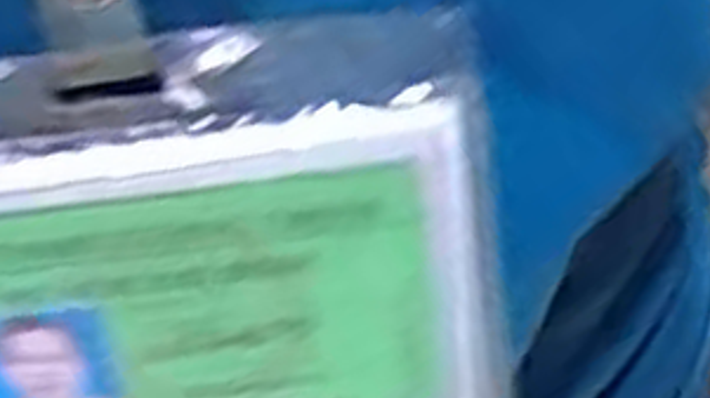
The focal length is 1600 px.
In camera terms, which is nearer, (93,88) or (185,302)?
(93,88)

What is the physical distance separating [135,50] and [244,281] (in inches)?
1.72

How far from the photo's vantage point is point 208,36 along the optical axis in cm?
21.2

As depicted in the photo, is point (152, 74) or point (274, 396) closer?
point (152, 74)

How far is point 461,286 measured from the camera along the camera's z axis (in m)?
0.241

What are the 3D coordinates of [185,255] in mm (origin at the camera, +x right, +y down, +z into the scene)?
(-25, 8, 236)

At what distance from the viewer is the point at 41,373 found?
0.821 ft

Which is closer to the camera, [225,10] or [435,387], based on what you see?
[225,10]

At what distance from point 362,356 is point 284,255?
23mm

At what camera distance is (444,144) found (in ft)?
0.737

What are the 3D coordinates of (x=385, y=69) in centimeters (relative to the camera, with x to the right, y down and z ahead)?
(0.4, -1.8, 21.9)

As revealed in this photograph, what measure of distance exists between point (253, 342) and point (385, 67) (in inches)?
2.08

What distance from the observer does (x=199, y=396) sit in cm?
25.3

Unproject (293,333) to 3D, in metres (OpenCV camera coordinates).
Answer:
(-0.009, 0.020, 0.246)

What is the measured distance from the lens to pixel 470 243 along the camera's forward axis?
0.778ft

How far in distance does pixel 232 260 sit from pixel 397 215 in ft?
0.084

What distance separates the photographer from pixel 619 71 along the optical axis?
236mm

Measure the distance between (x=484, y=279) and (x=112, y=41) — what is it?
0.227 ft

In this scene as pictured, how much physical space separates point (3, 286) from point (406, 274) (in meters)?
0.060

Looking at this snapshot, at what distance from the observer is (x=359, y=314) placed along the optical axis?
244 mm

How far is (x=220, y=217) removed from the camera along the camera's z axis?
232mm
